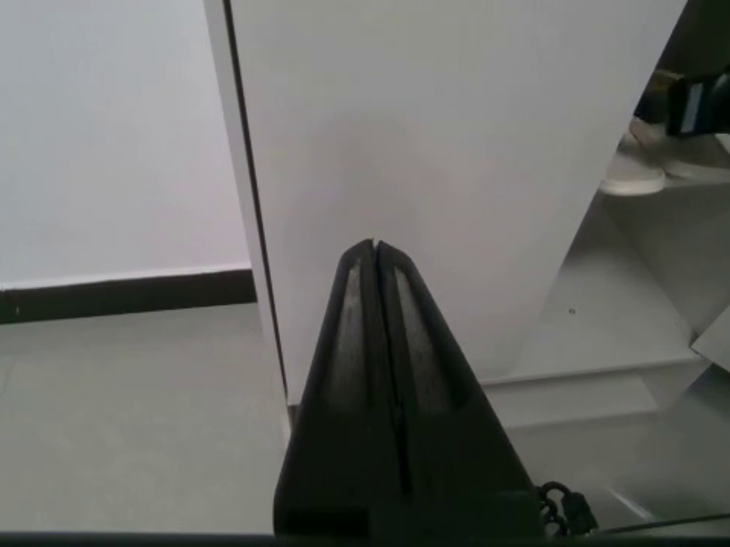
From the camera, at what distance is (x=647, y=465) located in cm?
56.6

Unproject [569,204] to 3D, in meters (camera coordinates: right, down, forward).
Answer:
(0.126, -0.043, 0.313)

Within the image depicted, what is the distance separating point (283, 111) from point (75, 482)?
1.590 ft

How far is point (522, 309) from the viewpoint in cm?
38.8

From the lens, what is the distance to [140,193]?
0.52 m

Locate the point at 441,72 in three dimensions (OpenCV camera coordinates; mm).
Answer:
(36, -95, 236)

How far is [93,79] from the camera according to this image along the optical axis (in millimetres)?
431

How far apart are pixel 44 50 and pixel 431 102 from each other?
1.200ft

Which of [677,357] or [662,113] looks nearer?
[662,113]

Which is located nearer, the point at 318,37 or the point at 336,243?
the point at 318,37

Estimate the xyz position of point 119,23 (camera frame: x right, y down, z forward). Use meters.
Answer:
(-0.207, -0.211, 0.404)

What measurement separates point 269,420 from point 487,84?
442 millimetres

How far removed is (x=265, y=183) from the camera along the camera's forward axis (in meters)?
0.26

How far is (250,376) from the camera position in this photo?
590mm

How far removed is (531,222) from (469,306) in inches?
3.23

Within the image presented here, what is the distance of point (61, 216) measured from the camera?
0.52 m

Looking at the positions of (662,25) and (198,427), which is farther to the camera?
(198,427)

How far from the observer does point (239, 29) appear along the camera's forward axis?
8.02 inches

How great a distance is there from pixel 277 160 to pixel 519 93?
0.12 meters

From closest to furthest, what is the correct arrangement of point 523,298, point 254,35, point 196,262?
point 254,35 → point 523,298 → point 196,262

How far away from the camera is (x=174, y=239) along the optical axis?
568 mm

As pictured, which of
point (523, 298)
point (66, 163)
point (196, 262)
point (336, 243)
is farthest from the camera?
point (196, 262)

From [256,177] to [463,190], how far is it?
0.387ft
